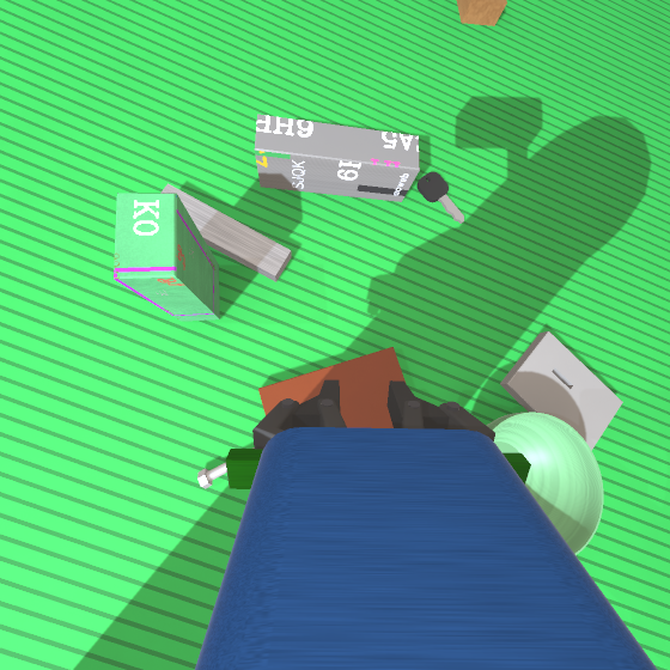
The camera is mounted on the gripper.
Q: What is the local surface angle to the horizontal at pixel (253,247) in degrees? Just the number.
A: 0
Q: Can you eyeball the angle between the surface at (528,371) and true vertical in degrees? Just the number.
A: 89
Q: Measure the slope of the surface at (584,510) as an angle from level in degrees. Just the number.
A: 78
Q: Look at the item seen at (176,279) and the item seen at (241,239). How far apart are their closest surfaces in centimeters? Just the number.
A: 0.9
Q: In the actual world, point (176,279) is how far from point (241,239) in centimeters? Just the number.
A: 8.5
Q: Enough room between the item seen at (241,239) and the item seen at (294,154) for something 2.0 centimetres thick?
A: Yes.
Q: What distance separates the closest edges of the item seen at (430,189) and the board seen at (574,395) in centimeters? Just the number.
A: 10.6
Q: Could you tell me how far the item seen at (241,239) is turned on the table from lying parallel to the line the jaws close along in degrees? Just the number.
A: 26
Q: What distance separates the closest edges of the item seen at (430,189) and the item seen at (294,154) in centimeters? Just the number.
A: 1.3
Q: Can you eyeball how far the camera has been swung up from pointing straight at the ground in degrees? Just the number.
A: 13
